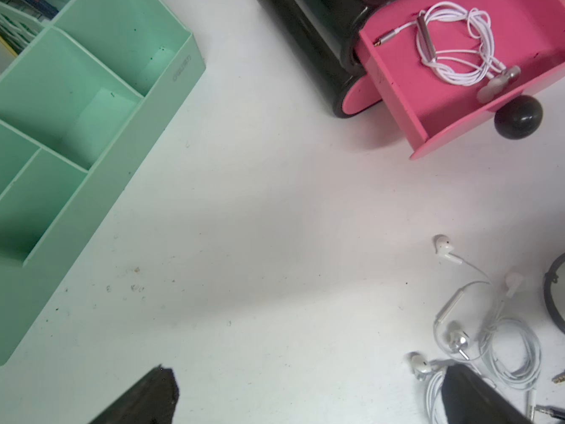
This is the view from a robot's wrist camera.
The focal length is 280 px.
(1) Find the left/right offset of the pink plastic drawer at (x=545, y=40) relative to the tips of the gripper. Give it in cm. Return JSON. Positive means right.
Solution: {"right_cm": 20.3}
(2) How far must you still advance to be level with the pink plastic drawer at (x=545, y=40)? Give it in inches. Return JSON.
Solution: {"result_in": 8.7}
